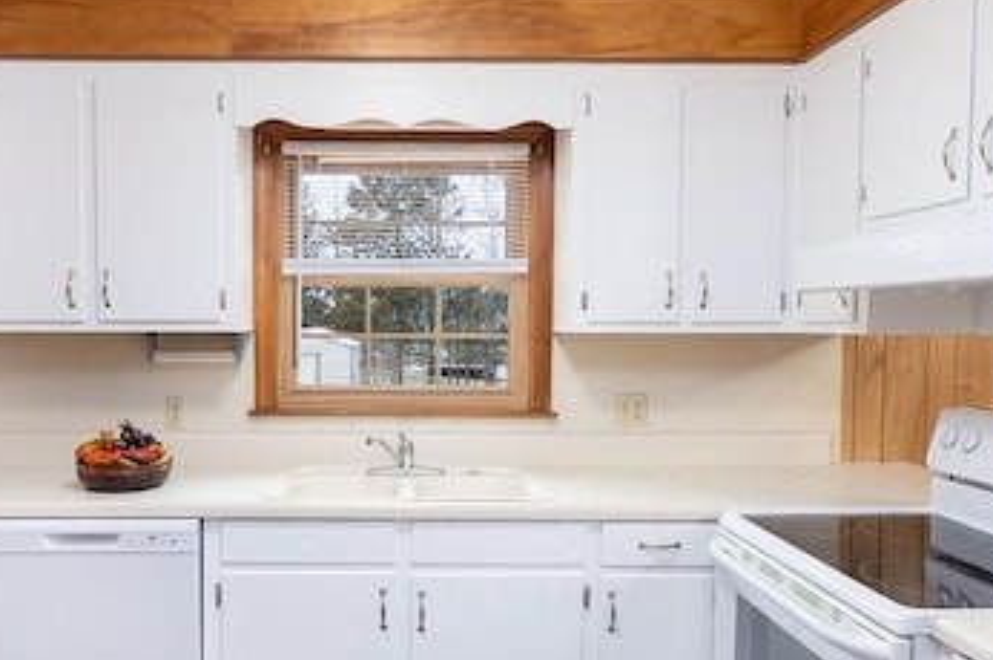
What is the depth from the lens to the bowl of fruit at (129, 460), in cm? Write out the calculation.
Edge pixels: (73, 455), (172, 456)
True span across the line of sight ≈ 27.9 cm
Apparent span = √((172 - 73)² + (456 - 455)²) = 99 px
Focal length ≈ 860 px
Depth = focal length × true span / apparent span = 860 × 27.9 / 99 = 242.4 cm
